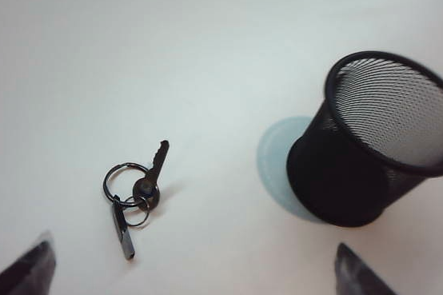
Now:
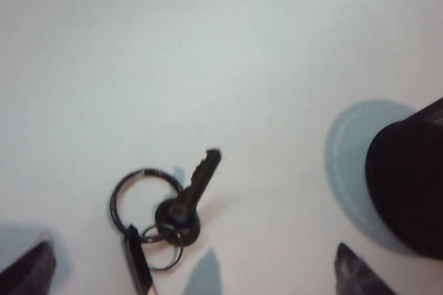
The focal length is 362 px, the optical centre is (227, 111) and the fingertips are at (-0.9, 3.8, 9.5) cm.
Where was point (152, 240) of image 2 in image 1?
[129, 205]
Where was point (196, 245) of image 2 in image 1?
[160, 212]
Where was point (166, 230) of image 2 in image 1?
[139, 199]
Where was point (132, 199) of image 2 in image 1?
[119, 182]
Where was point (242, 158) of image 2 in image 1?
[195, 156]
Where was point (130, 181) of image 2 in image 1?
[117, 171]
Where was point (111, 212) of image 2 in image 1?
[103, 187]
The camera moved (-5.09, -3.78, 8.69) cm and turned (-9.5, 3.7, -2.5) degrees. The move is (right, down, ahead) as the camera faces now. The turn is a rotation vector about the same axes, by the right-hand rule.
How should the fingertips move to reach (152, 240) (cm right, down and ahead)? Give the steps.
Same point in image 1: (129, 205)
Lens distortion: small
Corrected for the turn = (129, 205) rotated by (9.5, -3.7, 2.5) degrees = (104, 139)
Disparity in y = 139 - 240 = -101 px
Pixels from centre = 139 - 111 = 28 px
Depth = (focal length * move down - pixels from centre * move ahead) / disparity = (362 * (-3.78) - 28 * 8.69) / (-101) = (-1368.36 - 243.32) / (-101) = -1611.68 / (-101) = 16.0 cm
Right of the camera = (x - centre x) * depth / focal length = (152 - 227) * 16.0 / 362 = -3.3 cm
Down from the camera = (y - centre y) * depth / focal length = (240 - 111) * 16.0 / 362 = 5.7 cm
Offset = (right, down, depth) - fingertips = (-3.3, 5.7, 16.0) - (-0.9, 3.8, 9.5) = (-2.4, 1.9, 6.5) cm
If I closed now, would that point be between the fingertips? no
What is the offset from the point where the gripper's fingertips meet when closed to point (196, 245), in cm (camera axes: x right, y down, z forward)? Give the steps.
Same point in image 1: (160, 212)
Lens distortion: small
Corrected for the turn = (160, 212) rotated by (9.5, -3.7, 2.5) degrees = (135, 147)
Disparity in y = 147 - 245 = -98 px
Pixels from centre = 147 - 111 = 36 px
Depth = (focal length * move down - pixels from centre * move ahead) / disparity = (362 * (-3.78) - 36 * 8.69) / (-98) = (-1368.36 - 312.84) / (-98) = -1681.2 / (-98) = 17.2 cm
Right of the camera = (x - centre x) * depth / focal length = (196 - 227) * 17.2 / 362 = -1.5 cm
Down from the camera = (y - centre y) * depth / focal length = (245 - 111) * 17.2 / 362 = 6.4 cm
Offset = (right, down, depth) - fingertips = (-1.5, 6.4, 17.2) - (-0.9, 3.8, 9.5) = (-0.6, 2.6, 7.7) cm
If I closed now, would that point be between the fingertips? no
